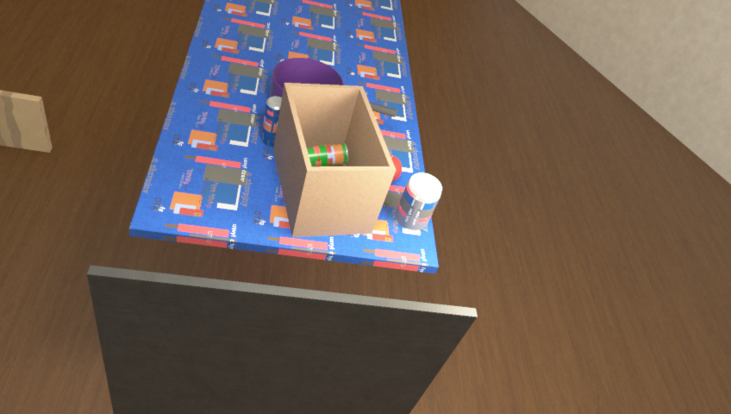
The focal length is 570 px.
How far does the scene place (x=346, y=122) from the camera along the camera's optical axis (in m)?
1.50

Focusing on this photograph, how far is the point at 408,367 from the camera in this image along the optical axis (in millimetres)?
1298

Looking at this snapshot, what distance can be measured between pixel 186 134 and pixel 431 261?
714 millimetres

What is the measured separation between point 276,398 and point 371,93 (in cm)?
95.7

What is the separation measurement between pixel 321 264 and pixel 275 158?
3.374 ft

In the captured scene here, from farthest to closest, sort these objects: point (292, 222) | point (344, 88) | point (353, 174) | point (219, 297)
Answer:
point (344, 88)
point (292, 222)
point (353, 174)
point (219, 297)

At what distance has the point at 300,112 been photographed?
4.723ft

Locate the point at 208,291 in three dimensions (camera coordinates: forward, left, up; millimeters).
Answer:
(1056, 291, -155)

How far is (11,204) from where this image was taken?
2294mm

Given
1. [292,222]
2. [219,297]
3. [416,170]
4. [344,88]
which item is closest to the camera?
[219,297]

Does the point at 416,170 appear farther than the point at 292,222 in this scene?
Yes

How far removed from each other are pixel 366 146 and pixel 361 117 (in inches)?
3.17

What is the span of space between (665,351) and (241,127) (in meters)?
2.17

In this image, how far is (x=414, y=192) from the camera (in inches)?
53.84

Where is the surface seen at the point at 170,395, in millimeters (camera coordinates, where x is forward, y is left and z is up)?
(1365, 467, -450)

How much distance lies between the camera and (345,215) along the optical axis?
1329mm

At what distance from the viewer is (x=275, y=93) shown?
1.56 metres

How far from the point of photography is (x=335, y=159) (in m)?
1.44

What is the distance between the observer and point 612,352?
2.51 meters

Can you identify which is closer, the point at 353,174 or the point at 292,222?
the point at 353,174

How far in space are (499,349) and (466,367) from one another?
0.616ft

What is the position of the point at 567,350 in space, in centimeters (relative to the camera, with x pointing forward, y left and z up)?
(246.0, -87.1, -61.8)
